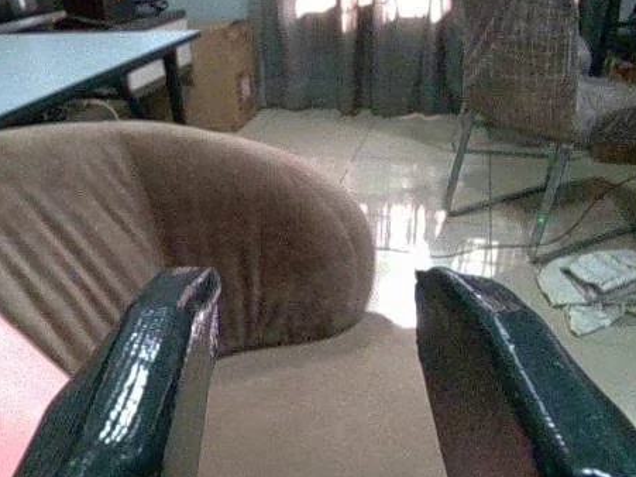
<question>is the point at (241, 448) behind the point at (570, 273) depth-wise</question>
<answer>Nope</answer>
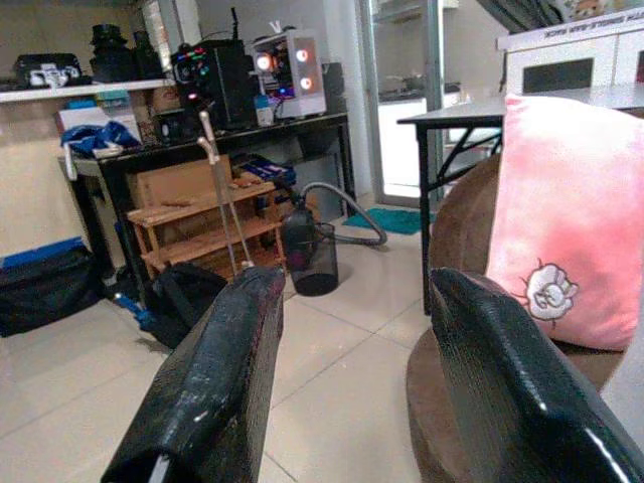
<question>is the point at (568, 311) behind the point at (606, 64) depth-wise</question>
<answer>Nope</answer>
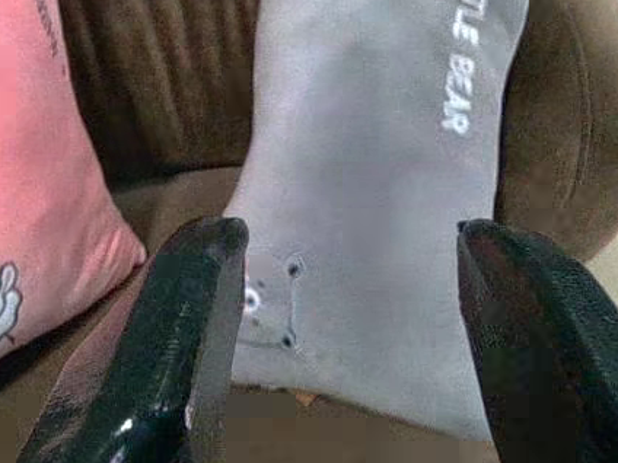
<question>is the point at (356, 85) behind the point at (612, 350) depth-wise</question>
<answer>Yep</answer>
